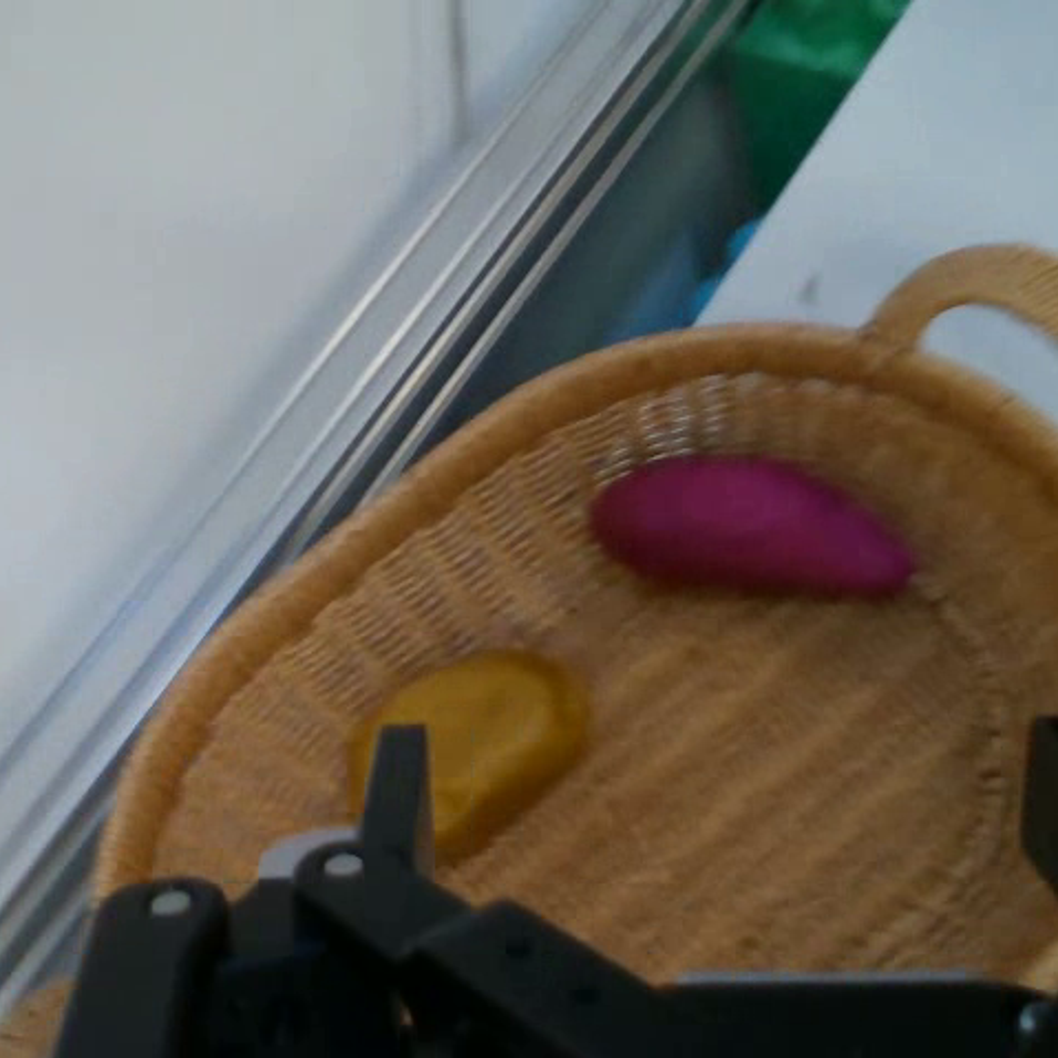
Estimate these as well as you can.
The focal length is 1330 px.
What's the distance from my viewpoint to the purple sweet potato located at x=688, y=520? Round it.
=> about 48 cm
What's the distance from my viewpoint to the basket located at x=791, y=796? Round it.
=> about 47 cm
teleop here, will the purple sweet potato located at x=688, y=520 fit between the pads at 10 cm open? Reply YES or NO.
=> YES
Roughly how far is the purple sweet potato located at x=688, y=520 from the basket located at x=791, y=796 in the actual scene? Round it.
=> about 10 cm
